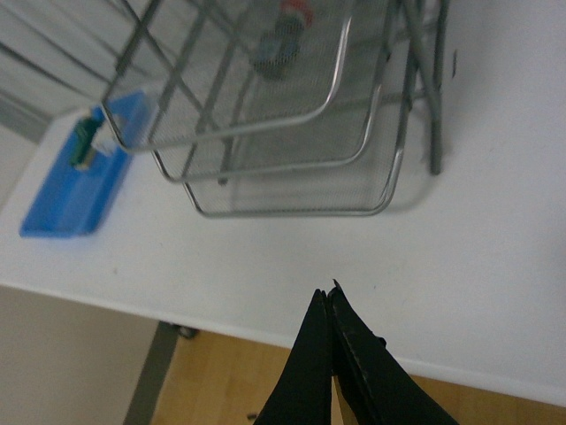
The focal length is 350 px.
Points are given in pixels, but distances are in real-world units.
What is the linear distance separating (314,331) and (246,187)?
0.385 m

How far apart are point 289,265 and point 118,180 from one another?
1.369ft

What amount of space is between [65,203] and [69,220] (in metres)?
0.061

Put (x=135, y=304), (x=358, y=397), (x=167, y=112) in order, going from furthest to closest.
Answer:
(x=135, y=304), (x=167, y=112), (x=358, y=397)

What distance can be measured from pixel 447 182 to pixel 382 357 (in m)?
0.288

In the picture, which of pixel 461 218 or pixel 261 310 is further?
pixel 261 310

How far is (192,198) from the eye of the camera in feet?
1.489

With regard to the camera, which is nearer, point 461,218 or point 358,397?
point 358,397

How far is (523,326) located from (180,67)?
0.395 metres

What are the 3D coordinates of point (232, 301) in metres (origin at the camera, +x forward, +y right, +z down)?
(0.398, -0.058, 0.095)

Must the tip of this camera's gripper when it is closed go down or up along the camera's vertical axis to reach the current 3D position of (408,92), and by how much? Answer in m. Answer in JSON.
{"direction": "up", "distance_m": 0.136}

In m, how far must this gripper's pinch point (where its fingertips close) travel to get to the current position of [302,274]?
0.265

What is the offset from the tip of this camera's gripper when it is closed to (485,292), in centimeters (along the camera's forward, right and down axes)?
(17.0, 14.9, 3.6)

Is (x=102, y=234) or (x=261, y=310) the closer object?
(x=261, y=310)

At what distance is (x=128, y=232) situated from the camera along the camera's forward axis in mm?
557

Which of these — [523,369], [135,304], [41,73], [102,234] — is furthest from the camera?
[41,73]

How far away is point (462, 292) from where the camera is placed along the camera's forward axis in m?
0.279

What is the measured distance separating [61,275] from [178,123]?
44.3cm

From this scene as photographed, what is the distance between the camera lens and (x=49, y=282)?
2.054 ft

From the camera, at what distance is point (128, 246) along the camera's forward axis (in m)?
0.542

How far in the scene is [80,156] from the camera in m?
0.717

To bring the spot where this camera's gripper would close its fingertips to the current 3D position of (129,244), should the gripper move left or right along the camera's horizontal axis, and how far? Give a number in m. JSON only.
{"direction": "left", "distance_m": 0.246}

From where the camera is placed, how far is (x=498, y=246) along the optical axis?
0.279 meters

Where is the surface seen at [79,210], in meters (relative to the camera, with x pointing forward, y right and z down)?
(0.682, -0.398, -0.013)

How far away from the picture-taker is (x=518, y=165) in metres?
0.295

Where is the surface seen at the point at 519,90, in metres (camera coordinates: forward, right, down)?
(0.319, 0.216, -0.115)

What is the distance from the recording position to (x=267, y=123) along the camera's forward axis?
0.248 metres
